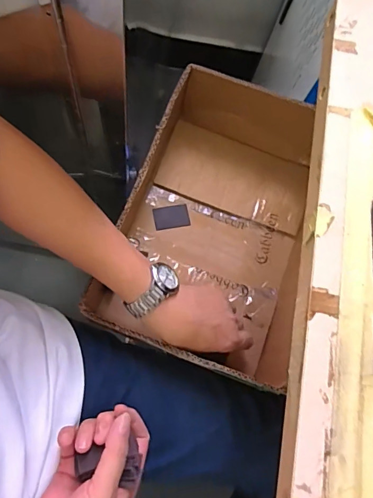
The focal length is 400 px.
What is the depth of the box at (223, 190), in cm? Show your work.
Edge pixels: (277, 94), (175, 357)
Physical span: about 39.5 cm
Span in pixels = sqrt((277 - 175)^2 + (357 - 94)^2) = 282 px
Depth = focal length * physical span / span in pixels = 400 * 39.5 / 282 = 56.0 cm
